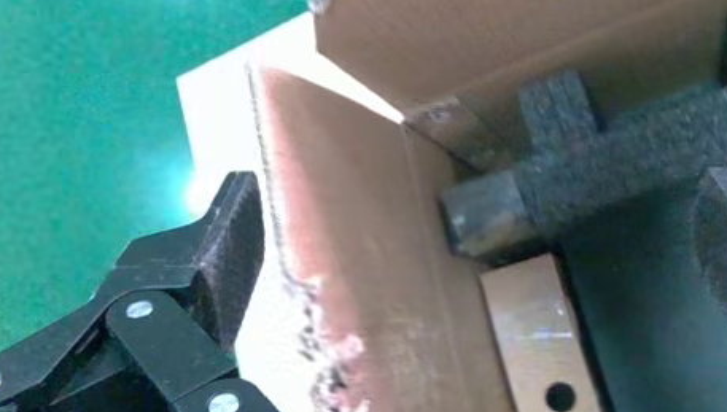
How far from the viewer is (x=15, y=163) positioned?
0.625 m

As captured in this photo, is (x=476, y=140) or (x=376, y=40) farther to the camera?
(x=476, y=140)

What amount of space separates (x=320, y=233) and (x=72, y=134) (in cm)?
37.6

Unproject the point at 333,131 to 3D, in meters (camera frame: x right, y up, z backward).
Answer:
(-0.015, 0.039, -0.357)

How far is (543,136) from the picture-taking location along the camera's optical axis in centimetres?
41.6

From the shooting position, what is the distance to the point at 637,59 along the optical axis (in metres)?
0.424

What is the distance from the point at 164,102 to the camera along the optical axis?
1.876ft

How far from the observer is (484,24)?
1.167 ft

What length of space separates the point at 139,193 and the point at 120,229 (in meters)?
0.033

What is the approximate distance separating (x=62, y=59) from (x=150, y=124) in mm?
114

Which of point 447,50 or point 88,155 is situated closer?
point 447,50

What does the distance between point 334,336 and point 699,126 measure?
0.238 m

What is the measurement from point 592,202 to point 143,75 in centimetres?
38.1

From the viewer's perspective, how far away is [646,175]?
1.257 feet

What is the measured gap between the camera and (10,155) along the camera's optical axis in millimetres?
628

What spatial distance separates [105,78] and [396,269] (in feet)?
1.167

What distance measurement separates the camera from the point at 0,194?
62.8 centimetres

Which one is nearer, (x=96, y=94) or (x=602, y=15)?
(x=602, y=15)

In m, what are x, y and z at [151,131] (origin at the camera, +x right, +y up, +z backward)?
(-0.169, 0.061, -0.573)

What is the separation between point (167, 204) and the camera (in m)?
0.561

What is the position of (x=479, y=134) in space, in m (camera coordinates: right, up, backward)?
(0.082, 0.050, -0.479)
